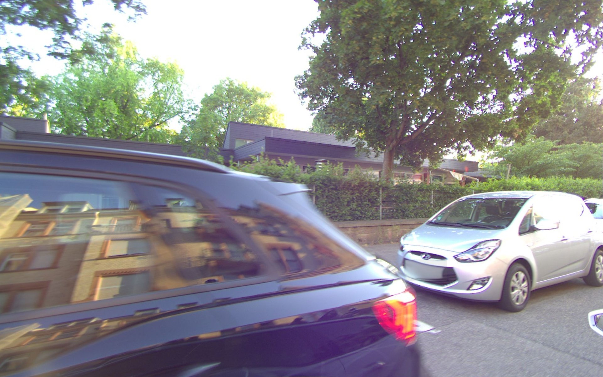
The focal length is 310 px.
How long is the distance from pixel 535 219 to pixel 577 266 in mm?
1637

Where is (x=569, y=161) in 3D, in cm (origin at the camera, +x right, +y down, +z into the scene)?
(1787, -186, 2076)

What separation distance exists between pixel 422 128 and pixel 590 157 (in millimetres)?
20800

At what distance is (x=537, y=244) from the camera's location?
449 centimetres

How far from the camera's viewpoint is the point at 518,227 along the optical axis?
4585mm

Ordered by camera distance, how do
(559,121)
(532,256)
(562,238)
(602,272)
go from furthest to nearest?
(559,121), (602,272), (562,238), (532,256)

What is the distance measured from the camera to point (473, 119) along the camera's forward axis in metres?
12.2

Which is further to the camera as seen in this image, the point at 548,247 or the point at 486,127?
the point at 486,127

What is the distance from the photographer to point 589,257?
17.4 ft

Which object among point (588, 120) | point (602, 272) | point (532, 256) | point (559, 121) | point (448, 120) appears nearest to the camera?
point (532, 256)

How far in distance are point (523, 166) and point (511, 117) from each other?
1062 centimetres

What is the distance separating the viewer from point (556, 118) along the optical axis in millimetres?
34177

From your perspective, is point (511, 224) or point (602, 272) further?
point (602, 272)

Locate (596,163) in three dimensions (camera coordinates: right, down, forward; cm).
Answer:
(2488, -224, 2632)

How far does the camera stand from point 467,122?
449 inches

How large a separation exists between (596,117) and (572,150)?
61.5 ft

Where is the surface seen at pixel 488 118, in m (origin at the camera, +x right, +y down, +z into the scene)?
(6.94, -2.60, 11.60)

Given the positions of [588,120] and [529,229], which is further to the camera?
[588,120]

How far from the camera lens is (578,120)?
3861 centimetres

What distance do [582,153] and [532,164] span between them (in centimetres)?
680

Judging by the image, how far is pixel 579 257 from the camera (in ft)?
16.9

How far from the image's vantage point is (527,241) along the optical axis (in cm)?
435

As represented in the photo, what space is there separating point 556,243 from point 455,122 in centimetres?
677
